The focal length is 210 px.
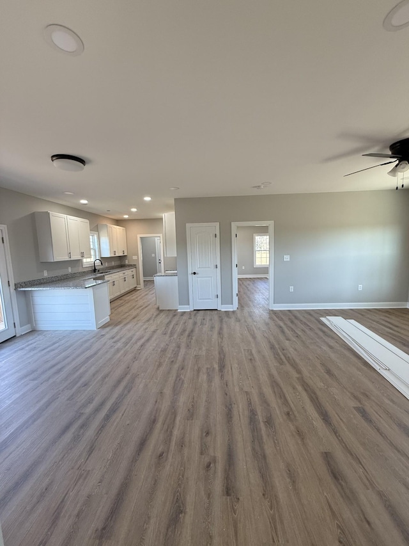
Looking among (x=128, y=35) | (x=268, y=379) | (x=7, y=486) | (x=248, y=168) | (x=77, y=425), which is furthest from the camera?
(x=248, y=168)

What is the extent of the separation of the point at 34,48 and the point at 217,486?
9.27ft

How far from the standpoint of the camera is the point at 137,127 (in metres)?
2.00

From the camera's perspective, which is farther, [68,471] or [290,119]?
[290,119]

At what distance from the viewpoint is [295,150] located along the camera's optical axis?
2604 mm

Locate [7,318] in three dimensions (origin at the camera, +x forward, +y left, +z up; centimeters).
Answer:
(390, 360, -83)

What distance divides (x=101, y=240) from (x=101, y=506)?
270 inches

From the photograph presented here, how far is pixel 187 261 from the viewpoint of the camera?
518 centimetres

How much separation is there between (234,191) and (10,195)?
428cm

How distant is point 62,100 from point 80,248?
14.6 feet

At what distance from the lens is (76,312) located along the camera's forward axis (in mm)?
4301

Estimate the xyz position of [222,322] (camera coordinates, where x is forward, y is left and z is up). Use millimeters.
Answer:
(4465, -367, -1029)

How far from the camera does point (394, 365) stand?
2.62m

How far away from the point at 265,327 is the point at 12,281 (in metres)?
4.83

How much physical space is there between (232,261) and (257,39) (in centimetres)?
409

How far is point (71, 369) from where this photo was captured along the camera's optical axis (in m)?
2.82

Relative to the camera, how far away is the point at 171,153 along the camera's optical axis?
2.60m

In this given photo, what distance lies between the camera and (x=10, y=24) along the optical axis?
1062 millimetres

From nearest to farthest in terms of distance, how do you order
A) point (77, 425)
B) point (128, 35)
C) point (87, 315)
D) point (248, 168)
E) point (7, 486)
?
point (128, 35)
point (7, 486)
point (77, 425)
point (248, 168)
point (87, 315)

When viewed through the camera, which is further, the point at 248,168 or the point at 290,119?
the point at 248,168

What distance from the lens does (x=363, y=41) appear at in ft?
4.00

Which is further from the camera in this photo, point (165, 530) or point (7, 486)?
point (7, 486)

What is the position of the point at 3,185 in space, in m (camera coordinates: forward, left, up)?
(3.67, 3.45, 1.50)
